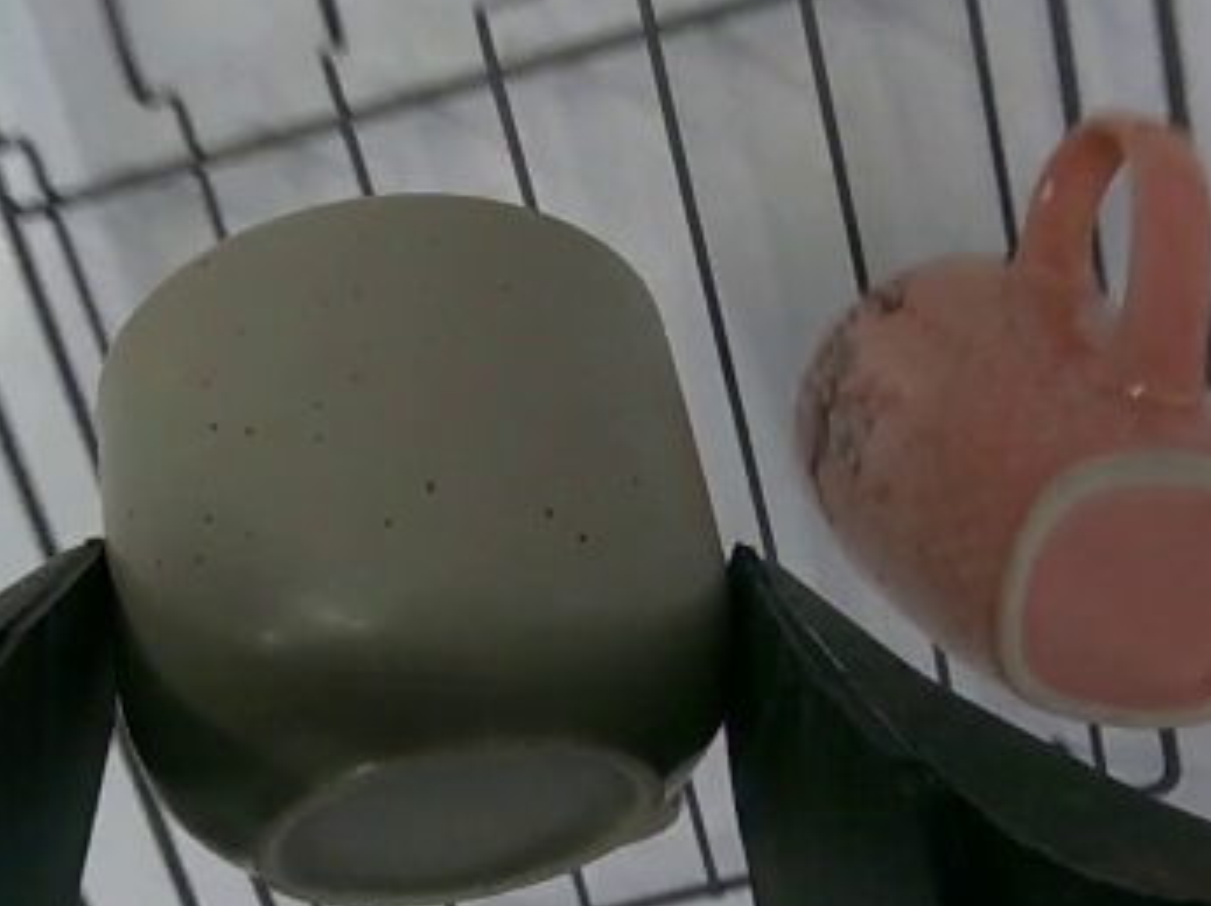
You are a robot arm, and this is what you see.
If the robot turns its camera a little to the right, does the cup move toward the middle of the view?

Yes.

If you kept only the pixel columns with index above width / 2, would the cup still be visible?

Yes.

